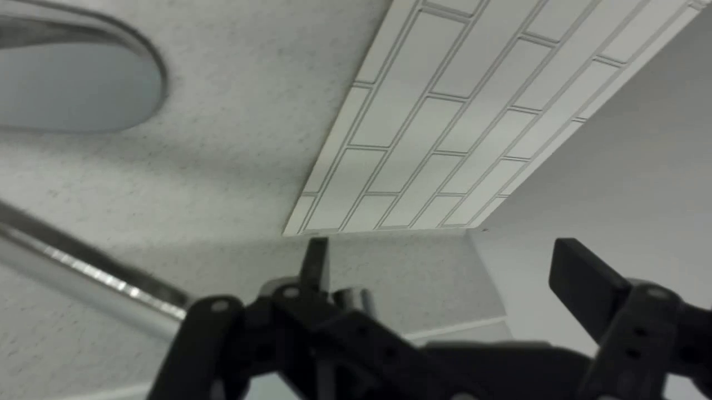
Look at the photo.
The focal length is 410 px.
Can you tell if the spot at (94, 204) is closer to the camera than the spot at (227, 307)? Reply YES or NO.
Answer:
NO
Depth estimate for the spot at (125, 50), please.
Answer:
From the look of it, the spot at (125, 50) is 0.17 m from the camera.
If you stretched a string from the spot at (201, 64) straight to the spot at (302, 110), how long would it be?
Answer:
In the real scene, the spot at (201, 64) and the spot at (302, 110) are separated by 0.06 m, point to point.
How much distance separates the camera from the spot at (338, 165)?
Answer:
Looking through the camera, the spot at (338, 165) is about 0.28 m away.
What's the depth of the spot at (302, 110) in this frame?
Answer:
Relative to the camera, the spot at (302, 110) sits at a depth of 0.24 m.
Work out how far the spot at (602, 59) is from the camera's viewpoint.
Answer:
From the lens, the spot at (602, 59) is about 0.28 m away.
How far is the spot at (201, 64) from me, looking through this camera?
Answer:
The depth of the spot at (201, 64) is 0.20 m.
